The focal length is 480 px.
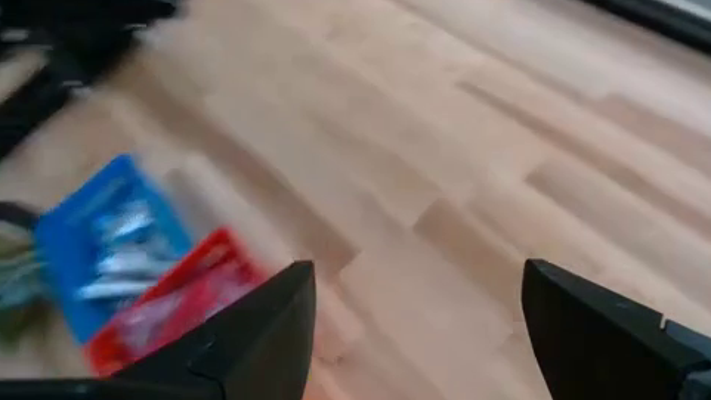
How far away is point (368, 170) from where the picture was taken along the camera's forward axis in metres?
0.448

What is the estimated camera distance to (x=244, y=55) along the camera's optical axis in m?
0.568

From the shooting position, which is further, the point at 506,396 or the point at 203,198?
the point at 203,198

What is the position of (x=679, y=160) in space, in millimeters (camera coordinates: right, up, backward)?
(253, 31, -360)

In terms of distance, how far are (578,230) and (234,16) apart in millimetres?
477

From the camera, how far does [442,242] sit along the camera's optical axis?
1.300 feet

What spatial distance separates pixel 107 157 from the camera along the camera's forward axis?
570 millimetres

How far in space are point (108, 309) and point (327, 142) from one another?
0.250 meters

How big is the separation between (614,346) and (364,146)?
0.399 metres

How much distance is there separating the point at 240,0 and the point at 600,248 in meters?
0.511

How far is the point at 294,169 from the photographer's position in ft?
1.563

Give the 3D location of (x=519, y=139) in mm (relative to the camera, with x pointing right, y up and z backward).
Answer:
(144, 53, -411)

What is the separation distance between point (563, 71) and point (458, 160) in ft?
0.415

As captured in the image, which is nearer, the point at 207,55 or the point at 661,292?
the point at 661,292

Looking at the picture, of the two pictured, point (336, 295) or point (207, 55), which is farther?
point (207, 55)

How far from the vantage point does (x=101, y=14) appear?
0.265m

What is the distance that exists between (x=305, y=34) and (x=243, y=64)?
80 millimetres

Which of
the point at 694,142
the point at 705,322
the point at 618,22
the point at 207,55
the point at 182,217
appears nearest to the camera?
the point at 705,322

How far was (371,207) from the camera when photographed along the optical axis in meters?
0.431

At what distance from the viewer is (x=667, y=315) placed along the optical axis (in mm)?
321

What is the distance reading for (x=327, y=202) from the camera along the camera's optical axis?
1.469 feet

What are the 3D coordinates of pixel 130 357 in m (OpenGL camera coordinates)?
(-0.185, -0.131, -0.405)

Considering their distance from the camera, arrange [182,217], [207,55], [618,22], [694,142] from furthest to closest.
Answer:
[207,55] → [182,217] → [618,22] → [694,142]
